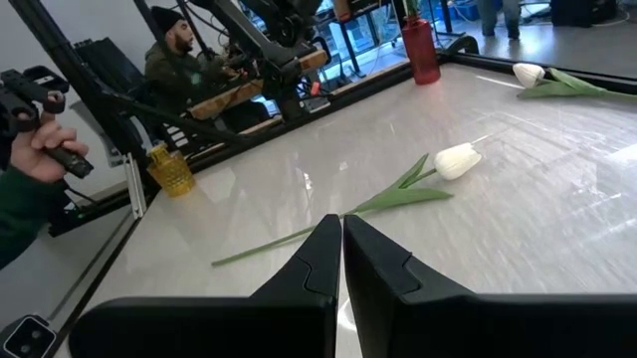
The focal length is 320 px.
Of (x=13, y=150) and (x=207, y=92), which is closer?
(x=13, y=150)

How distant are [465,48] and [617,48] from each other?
247.2 centimetres

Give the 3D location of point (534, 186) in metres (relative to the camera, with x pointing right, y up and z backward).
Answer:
(0.205, -0.009, -0.302)

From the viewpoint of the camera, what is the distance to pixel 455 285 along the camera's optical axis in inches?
2.47

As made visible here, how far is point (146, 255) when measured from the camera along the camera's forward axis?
0.494 metres

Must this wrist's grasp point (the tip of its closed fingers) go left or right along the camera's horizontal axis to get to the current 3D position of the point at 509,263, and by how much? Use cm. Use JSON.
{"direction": "right", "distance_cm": 13.6}

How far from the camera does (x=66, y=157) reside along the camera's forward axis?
1.536 feet

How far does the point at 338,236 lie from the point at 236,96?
172.0cm

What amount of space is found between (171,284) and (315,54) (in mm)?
1505

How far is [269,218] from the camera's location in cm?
44.6

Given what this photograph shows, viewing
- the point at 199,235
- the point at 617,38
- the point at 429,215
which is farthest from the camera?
the point at 617,38

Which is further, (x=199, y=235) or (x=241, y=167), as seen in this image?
(x=241, y=167)

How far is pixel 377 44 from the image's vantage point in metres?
3.881

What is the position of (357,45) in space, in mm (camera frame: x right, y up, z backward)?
(474, 1591, -3880)

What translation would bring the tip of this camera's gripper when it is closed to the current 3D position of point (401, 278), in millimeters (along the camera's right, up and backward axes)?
(6, -2, 45)

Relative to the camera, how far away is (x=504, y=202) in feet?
0.986

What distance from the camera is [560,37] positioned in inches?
111.62

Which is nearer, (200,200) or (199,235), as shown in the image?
(199,235)

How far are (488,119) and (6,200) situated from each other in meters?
0.681

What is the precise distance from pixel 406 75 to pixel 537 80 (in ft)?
1.017

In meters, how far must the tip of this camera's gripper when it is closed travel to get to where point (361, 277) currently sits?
0.029

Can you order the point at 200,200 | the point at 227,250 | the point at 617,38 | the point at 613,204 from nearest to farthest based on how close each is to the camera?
the point at 613,204, the point at 227,250, the point at 200,200, the point at 617,38

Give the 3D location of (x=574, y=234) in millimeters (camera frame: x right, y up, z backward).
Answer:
(196, -44, -244)

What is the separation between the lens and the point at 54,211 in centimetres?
72.7

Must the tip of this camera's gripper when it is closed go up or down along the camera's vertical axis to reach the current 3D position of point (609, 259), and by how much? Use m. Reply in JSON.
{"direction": "down", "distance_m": 0.038}

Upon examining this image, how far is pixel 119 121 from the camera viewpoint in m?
0.671

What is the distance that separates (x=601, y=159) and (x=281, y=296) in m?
0.366
